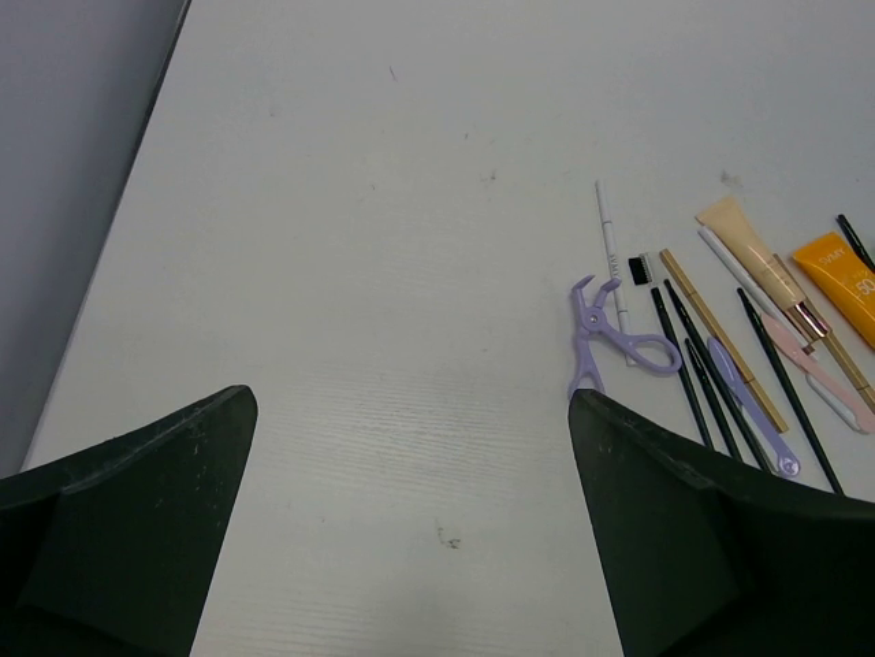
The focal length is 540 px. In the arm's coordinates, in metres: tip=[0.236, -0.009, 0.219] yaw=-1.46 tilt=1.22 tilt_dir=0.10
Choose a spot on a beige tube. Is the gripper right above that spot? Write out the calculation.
Beige tube: pixel (725, 218)
Going straight down, the gripper lands at: (417, 469)
Error right in the image ≈ 0.231 m
Error up in the image ≈ 0.185 m
Image right, in the arm's axes = (cos(yaw), sin(yaw)) = (cos(-1.46), sin(-1.46)) = (0.111, -0.994)
Image up, in the arm's axes = (-sin(yaw), cos(yaw)) = (0.994, 0.111)
Move = error right × image right + error up × image up = 0.231 × (0.111, -0.994) + 0.185 × (0.994, 0.111) = (0.210, -0.209) m
Target = tip + move = (0.236, -0.009) + (0.210, -0.209) = (0.446, -0.218) m
Length of the move = √(0.210² + (-0.209)²) = 0.296 m
Lined up (within 0.02 m)? 0.296 ≥ 0.02, so no
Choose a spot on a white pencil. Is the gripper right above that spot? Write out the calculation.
White pencil: pixel (599, 188)
Going straight down, the gripper lands at: (417, 469)
Error right in the image ≈ 0.140 m
Error up in the image ≈ 0.214 m
Image right, in the arm's axes = (cos(yaw), sin(yaw)) = (cos(-1.46), sin(-1.46)) = (0.111, -0.994)
Image up, in the arm's axes = (-sin(yaw), cos(yaw)) = (0.994, 0.111)
Move = error right × image right + error up × image up = 0.140 × (0.111, -0.994) + 0.214 × (0.994, 0.111) = (0.228, -0.115) m
Target = tip + move = (0.236, -0.009) + (0.228, -0.115) = (0.464, -0.124) m
Length of the move = √(0.228² + (-0.115)²) = 0.255 m
Lined up (within 0.02 m)? 0.255 ≥ 0.02, so no
